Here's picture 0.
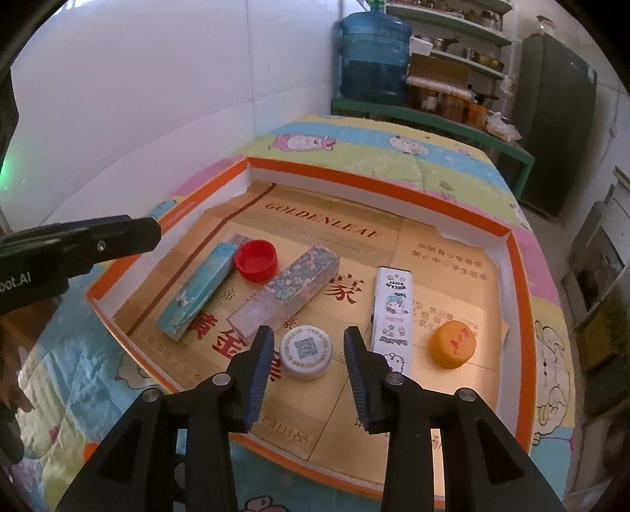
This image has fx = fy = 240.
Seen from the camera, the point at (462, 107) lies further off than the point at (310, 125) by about 0.141 m.
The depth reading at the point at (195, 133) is 0.293 m.
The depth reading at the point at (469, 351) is 0.120 m.
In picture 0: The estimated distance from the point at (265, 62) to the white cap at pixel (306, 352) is 0.531 m.
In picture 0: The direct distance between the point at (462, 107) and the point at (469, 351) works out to 0.946 m.
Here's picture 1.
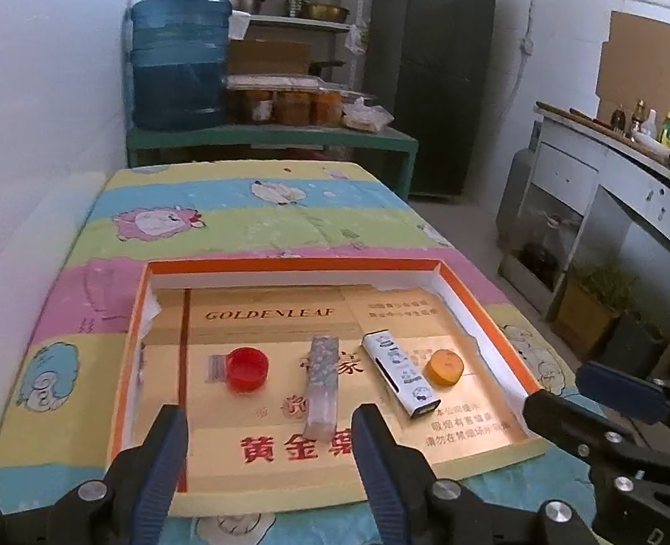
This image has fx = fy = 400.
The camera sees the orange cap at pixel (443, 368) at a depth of 0.302 m.
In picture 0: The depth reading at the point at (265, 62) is 0.358 m.
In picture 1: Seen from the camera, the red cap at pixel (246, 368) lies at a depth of 0.270 m.
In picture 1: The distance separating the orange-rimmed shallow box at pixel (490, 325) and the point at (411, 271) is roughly 0.108 m.
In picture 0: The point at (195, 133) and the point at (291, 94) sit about 0.336 m from each other.
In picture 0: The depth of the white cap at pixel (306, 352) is 0.125 m.
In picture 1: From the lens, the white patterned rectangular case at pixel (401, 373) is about 0.285 m away.
